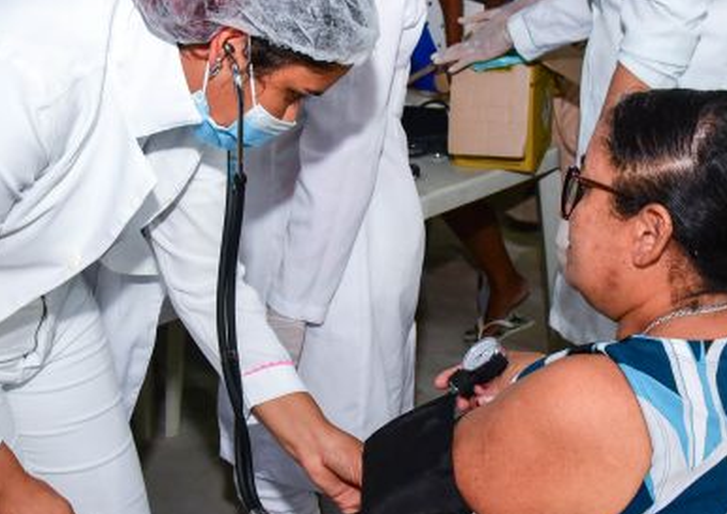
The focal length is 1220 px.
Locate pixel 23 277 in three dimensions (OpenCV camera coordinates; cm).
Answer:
(-40, 2, 143)

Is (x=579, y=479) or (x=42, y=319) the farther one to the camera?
(x=42, y=319)

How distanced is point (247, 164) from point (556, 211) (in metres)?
1.45

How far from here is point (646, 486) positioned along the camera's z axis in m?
1.20

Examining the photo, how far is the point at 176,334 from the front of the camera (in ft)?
10.1

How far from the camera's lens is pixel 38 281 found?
4.70 feet

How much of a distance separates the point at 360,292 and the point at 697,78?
0.79 m

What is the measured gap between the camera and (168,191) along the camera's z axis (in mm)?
1593

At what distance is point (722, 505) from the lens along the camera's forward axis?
1205 mm

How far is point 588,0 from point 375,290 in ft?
3.35

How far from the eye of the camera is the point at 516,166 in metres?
2.98

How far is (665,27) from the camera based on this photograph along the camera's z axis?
215 centimetres

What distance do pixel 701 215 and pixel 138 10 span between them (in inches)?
25.6

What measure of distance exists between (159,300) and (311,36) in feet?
2.34

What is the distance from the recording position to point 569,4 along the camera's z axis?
2.74 m

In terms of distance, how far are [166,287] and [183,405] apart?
1624 millimetres

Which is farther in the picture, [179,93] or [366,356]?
[366,356]

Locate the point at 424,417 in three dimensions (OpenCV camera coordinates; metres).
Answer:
(0.07, 0.18, 1.42)

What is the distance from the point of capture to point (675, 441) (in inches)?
47.2

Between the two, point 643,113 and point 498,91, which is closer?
point 643,113

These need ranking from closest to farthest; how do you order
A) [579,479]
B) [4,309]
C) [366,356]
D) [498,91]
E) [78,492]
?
[579,479] < [4,309] < [78,492] < [366,356] < [498,91]

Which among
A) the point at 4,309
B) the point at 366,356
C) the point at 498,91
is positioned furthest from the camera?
the point at 498,91

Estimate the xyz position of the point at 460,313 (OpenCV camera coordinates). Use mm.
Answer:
(302, 173, 3845)
